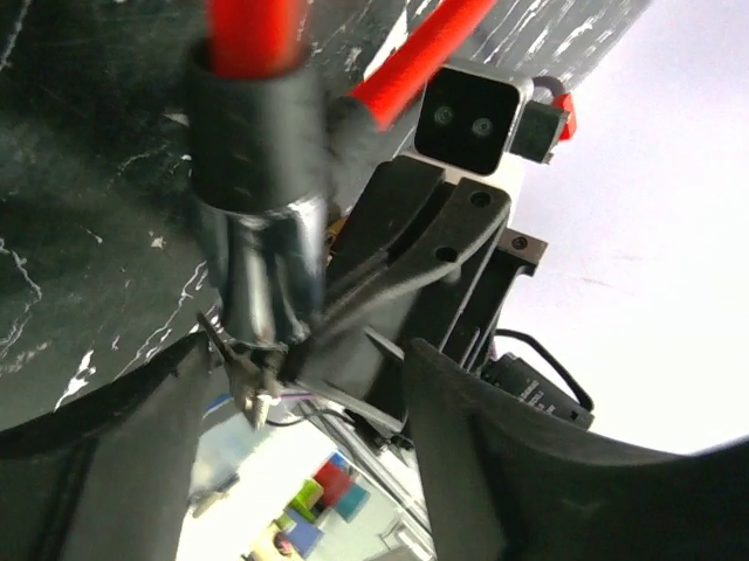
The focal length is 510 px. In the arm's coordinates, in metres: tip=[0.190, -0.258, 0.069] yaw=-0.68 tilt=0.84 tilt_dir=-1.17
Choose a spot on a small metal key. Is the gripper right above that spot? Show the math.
Small metal key: at (255, 392)
Going straight down, the gripper lands at: (303, 345)
Error right in the image ≈ -0.020 m
Error up in the image ≈ 0.016 m (as if seen from straight overhead; perspective puts the point's pixel below the landing spot)
Image right, in the arm's axes = (cos(yaw), sin(yaw)) = (cos(-0.68), sin(-0.68)) = (0.778, -0.629)
Image up, in the arm's axes = (-sin(yaw), cos(yaw)) = (0.629, 0.778)
Move = error right * image right + error up * image up = -0.020 * (0.778, -0.629) + 0.016 * (0.629, 0.778) = (-0.005, 0.025) m
Goal = tip + move = (0.190, -0.258) + (-0.005, 0.025) = (0.185, -0.233) m
Length of the move = sqrt((-0.005)^2 + 0.025^2) = 0.025 m
Lined up (within 0.02 m)? 0.025 >= 0.02, so no
